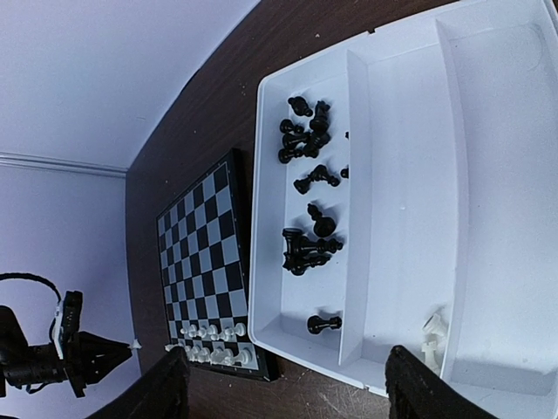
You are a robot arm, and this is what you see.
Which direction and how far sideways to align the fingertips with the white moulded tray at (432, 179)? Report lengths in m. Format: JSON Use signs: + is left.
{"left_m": -0.106}
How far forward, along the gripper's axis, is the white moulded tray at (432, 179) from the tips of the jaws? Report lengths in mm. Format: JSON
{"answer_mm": 125}
